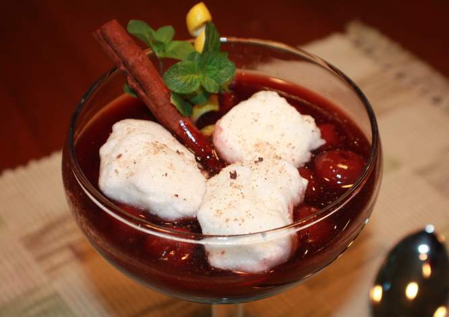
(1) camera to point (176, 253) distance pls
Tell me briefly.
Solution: Point (176, 253) has a depth from the camera of 27.6 centimetres.
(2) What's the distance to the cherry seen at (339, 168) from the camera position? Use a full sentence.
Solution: Along the camera's viewing axis, the cherry seen at (339, 168) is 30.4 centimetres out.
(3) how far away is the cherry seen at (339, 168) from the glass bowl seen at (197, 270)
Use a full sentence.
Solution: Between the glass bowl seen at (197, 270) and the cherry seen at (339, 168), the distance is 6.2 centimetres.
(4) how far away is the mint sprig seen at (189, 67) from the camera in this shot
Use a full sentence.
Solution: The mint sprig seen at (189, 67) has a depth from the camera of 31.4 centimetres.
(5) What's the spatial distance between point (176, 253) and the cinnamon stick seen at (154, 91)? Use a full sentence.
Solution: Taking depth into account, point (176, 253) and the cinnamon stick seen at (154, 91) are 7.3 centimetres apart.
